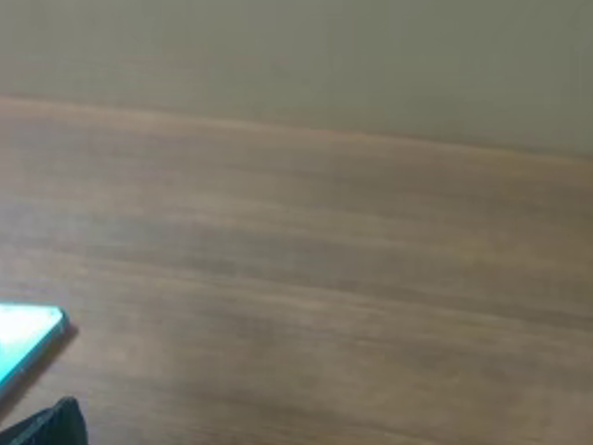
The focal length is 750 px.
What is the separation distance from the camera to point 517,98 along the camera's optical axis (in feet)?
1.946

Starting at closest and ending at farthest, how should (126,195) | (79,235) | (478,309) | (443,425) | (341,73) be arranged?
1. (443,425)
2. (478,309)
3. (79,235)
4. (126,195)
5. (341,73)

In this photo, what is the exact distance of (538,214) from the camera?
51.8 cm

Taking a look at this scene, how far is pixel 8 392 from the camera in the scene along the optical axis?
15.69 inches

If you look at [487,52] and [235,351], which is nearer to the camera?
[235,351]

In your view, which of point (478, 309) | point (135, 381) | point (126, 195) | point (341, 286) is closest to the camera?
point (135, 381)

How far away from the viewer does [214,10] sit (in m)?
0.654

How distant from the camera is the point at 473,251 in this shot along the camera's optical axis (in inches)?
18.94

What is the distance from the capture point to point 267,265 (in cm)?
48.4

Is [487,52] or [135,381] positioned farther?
[487,52]

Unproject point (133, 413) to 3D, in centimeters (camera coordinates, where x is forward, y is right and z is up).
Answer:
(37.8, -7.3, -8.8)

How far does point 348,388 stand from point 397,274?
103 millimetres

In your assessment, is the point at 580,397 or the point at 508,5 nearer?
the point at 580,397

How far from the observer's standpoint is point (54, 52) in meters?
0.734

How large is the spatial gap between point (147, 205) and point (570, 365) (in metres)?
0.318

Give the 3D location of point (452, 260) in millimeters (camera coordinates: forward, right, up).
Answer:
(472, 100, -25)

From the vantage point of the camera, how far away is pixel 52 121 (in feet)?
2.327

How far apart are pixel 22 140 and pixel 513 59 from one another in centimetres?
41.0

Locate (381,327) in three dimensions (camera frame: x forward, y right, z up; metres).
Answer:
(0.418, 0.048, -0.058)

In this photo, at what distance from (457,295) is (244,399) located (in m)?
0.140

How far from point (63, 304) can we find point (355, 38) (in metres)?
0.309

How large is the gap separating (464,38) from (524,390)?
32.1 centimetres

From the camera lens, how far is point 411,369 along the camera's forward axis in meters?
0.387
